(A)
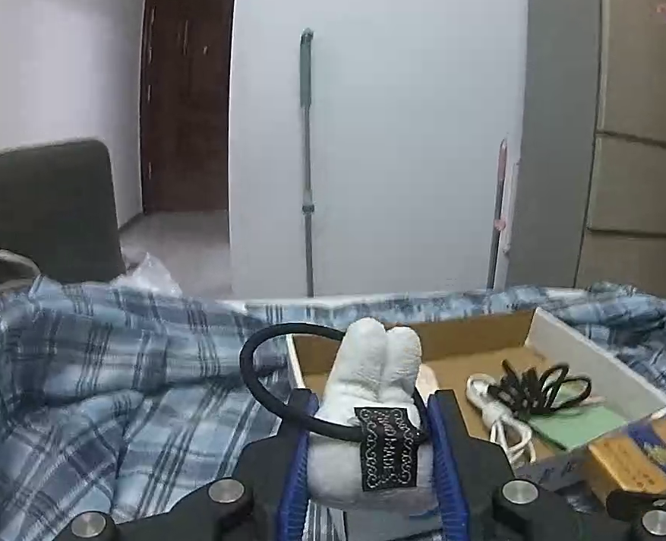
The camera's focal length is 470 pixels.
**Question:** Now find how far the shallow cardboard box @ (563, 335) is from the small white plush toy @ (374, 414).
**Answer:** 33.6 cm

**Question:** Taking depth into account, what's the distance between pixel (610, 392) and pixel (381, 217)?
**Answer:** 121.8 cm

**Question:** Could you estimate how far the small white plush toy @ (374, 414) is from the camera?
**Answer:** 10.9 cm

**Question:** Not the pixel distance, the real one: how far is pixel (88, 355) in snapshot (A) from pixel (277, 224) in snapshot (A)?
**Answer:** 120.0 cm

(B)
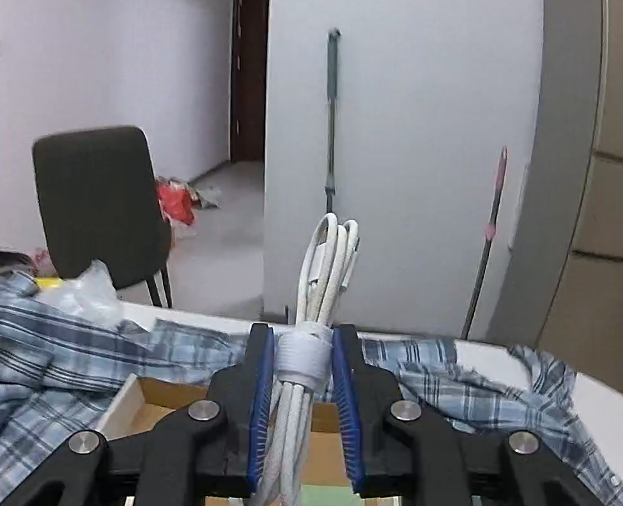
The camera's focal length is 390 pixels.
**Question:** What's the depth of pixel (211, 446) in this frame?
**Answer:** 7.4 cm

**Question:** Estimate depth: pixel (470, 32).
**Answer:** 107.5 cm

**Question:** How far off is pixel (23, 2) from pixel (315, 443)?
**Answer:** 215.5 cm

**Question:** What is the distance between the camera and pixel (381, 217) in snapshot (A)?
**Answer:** 150.5 cm

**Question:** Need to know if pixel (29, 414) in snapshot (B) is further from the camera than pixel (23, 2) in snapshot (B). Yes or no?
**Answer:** no

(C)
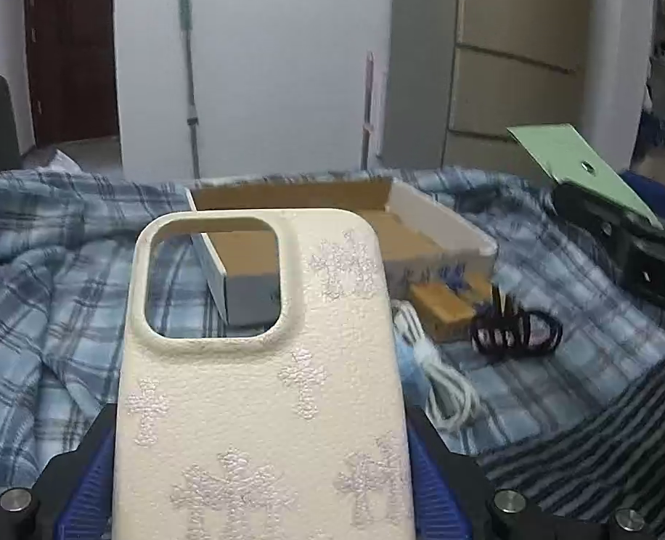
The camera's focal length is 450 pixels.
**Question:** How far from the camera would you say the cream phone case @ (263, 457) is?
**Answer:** 9.0 cm

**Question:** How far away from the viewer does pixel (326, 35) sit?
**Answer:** 141.4 cm

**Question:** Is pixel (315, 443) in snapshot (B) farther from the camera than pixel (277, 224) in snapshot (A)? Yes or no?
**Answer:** no

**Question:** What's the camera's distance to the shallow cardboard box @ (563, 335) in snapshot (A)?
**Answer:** 38.1 cm

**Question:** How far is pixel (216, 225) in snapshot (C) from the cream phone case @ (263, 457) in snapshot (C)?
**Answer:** 7.0 cm

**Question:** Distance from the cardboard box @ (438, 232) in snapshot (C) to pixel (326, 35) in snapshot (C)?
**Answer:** 124.2 cm

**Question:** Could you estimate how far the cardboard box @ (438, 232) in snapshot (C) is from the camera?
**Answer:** 45.3 cm

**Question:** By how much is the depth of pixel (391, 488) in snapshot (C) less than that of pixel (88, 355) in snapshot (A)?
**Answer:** 22.0 cm

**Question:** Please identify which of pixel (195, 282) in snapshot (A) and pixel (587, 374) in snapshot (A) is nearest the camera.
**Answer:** pixel (587, 374) in snapshot (A)

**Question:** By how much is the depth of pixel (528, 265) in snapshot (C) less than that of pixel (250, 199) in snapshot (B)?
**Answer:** 282.5 cm

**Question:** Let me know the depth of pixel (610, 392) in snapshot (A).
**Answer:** 31.9 cm

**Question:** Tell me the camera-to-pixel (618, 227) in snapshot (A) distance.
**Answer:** 104.0 cm

